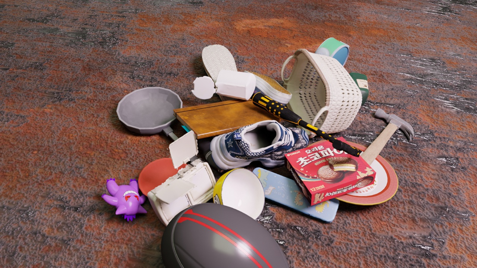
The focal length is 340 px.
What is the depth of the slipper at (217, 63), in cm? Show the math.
Edge pixels: (212, 44), (231, 100)
Actual size across the line of sight ≈ 18.3 cm
Size in pixels = sqrt((231 - 212)^2 + (100 - 44)^2) = 59 px
Depth = focal length * actual size / size in pixels = 340 * 18.3 / 59 = 105.5 cm
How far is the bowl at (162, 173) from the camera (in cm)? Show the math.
Edge pixels: (144, 194), (185, 164)
Actual size across the line of sight ≈ 11.9 cm
Size in pixels = sqrt((185 - 144)^2 + (194 - 164)^2) = 51 px
Depth = focal length * actual size / size in pixels = 340 * 11.9 / 51 = 79.3 cm
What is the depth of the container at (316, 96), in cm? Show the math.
Edge pixels: (284, 61), (355, 116)
Actual size across the line of sight ≈ 24.7 cm
Size in pixels = sqrt((355 - 284)^2 + (116 - 61)^2) = 90 px
Depth = focal length * actual size / size in pixels = 340 * 24.7 / 90 = 93.3 cm
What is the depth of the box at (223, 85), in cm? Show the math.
Edge pixels: (193, 83), (255, 85)
Actual size across the line of sight ≈ 17.4 cm
Size in pixels = sqrt((255 - 193)^2 + (85 - 83)^2) = 62 px
Depth = focal length * actual size / size in pixels = 340 * 17.4 / 62 = 95.4 cm
